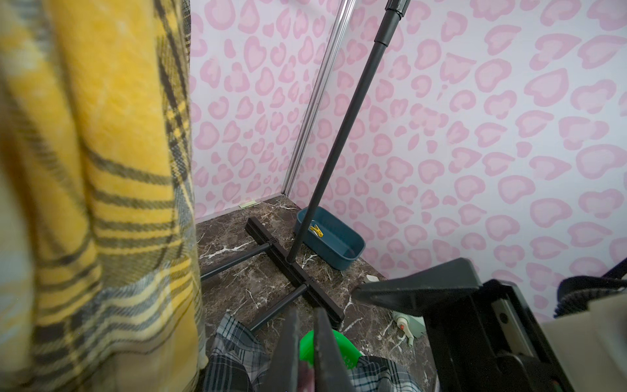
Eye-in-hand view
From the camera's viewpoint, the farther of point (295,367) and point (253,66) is point (253,66).
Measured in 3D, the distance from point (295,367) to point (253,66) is 0.652 m.
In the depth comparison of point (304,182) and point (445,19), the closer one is point (445,19).
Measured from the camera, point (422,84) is 0.632 m away.
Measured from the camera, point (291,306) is 0.546 m away.
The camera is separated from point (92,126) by 0.046 m.
